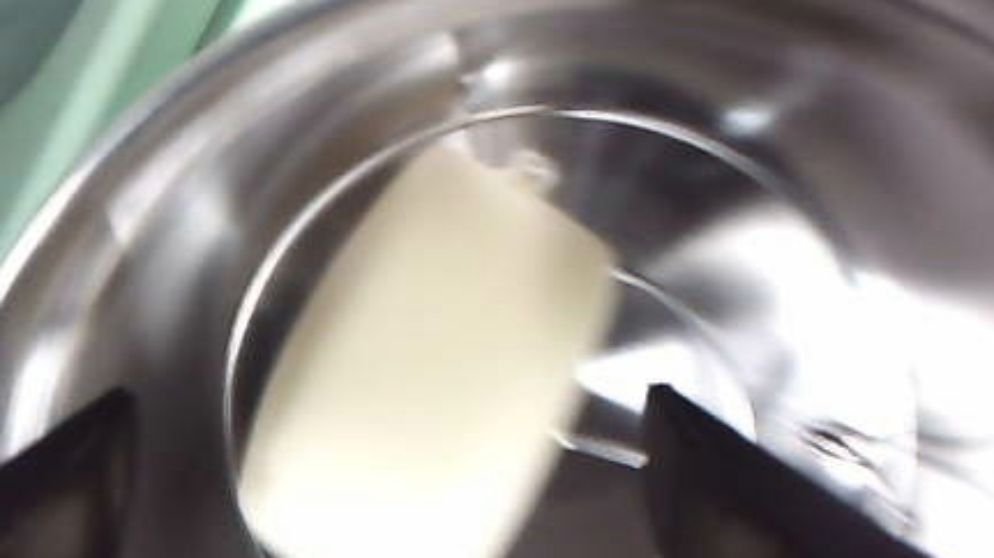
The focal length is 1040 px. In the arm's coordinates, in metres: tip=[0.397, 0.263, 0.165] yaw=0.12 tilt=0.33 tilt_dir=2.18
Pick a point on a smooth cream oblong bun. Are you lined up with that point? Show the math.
Smooth cream oblong bun: pixel (427, 386)
Where the gripper would land: (404, 403)
Error right in the picture: about 0.002 m
Error up in the picture: about 0.003 m
Picture right, in the arm's axes = (cos(yaw), sin(yaw)) = (cos(0.12), sin(0.12)) = (0.993, 0.120)
Picture up, in the arm's axes = (-sin(yaw), cos(yaw)) = (-0.120, 0.993)
Move = error right * picture right + error up * picture up = 0.002 * (0.993, 0.120) + 0.003 * (-0.120, 0.993) = (0.002, 0.003) m
Goal = tip + move = (0.397, 0.263) + (0.002, 0.003) = (0.399, 0.266) m
Length of the move = sqrt(0.002^2 + 0.003^2) = 0.004 m
Lined up (within 0.02 m)? 0.004 < 0.02, so yes
